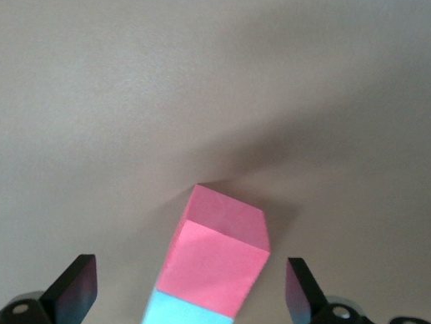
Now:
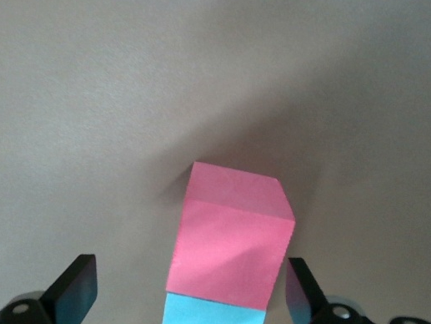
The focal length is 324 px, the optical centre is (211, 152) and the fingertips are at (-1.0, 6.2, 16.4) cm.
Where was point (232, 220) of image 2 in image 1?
[219, 244]
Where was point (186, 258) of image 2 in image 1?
[176, 267]
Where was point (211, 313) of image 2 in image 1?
[189, 314]
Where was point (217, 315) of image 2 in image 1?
[194, 316]
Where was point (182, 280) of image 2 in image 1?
[170, 283]
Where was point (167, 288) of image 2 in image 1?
[156, 287]
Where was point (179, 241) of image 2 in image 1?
[173, 252]
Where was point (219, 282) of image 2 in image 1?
[200, 291]
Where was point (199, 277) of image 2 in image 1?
[184, 283]
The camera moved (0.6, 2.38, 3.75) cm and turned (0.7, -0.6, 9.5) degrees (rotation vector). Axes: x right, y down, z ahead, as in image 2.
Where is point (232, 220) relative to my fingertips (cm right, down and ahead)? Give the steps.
In image 1: (219, 244)
Lens distortion: small
Without the rotation = (219, 244) rotated by (-0.7, 0.6, -9.5) degrees = (238, 245)
Parallax in y = 245 - 220 = 25 px
Pixels from centre = 245 - 152 = 93 px
Depth = (focal length * move down - pixels from centre * move ahead) / parallax = (324 * 2.38 - 93 * 3.75) / 25 = (771.12 - 348.75) / 25 = 422.37 / 25 = 16.9 cm
Right of the camera = (x - centre x) * depth / focal length = (232 - 211) * 16.9 / 324 = 1.1 cm
Down from the camera = (y - centre y) * depth / focal length = (220 - 152) * 16.9 / 324 = 3.5 cm
From the fingertips = (right, down, depth) - fingertips = (1.1, 3.5, 16.9) - (-1.0, 6.2, 16.4) = (2.1, -2.7, 0.5) cm
If I closed now, would that point be between the fingertips? no
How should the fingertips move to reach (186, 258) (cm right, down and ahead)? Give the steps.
In image 1: (176, 267)
Lens distortion: small
Without the rotation = (176, 267) rotated by (-0.7, 0.6, -9.5) degrees = (199, 275)
Parallax in y = 275 - 258 = 17 px
Pixels from centre = 275 - 152 = 123 px
Depth = (focal length * move down - pixels from centre * move ahead) / parallax = (324 * 2.38 - 123 * 3.75) / 17 = (771.12 - 461.25) / 17 = 309.87 / 17 = 18.2 cm
Right of the camera = (x - centre x) * depth / focal length = (186 - 211) * 18.2 / 324 = -1.4 cm
Down from the camera = (y - centre y) * depth / focal length = (258 - 152) * 18.2 / 324 = 6.0 cm
From the fingertips = (right, down, depth) - fingertips = (-1.4, 6.0, 18.2) - (-1.0, 6.2, 16.4) = (-0.4, -0.2, 1.8) cm
If I closed now, would that point be between the fingertips? no
